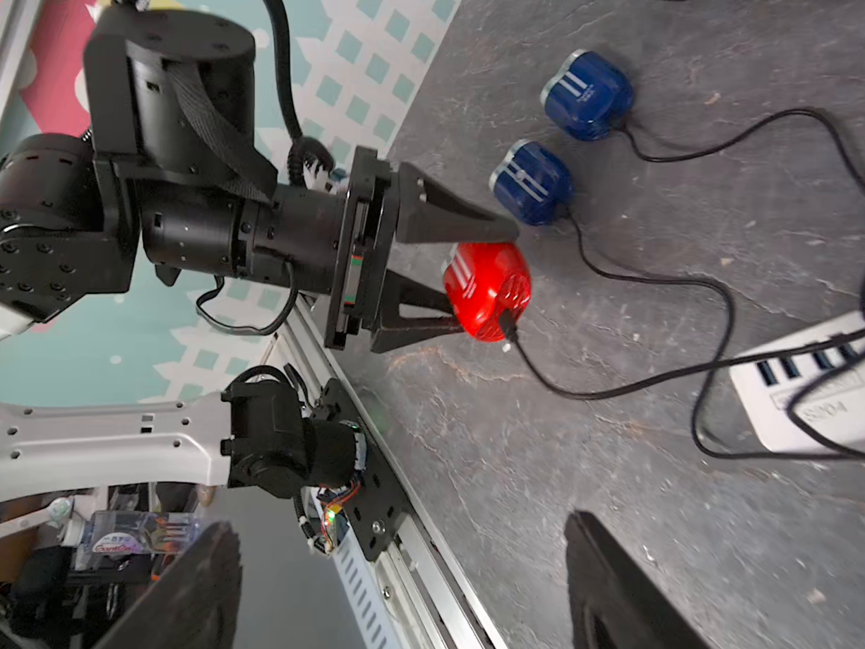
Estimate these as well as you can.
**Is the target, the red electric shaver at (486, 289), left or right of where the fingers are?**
right

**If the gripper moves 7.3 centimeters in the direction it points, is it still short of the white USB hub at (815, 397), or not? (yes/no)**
Yes

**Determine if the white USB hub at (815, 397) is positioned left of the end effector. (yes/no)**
No

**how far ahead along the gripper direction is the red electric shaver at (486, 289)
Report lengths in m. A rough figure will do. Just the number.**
0.18

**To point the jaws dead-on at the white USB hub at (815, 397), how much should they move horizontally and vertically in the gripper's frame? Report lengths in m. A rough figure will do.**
right: 0.19, down: 0.05

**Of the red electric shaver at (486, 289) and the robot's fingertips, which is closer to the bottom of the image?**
The robot's fingertips

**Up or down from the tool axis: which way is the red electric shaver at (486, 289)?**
down

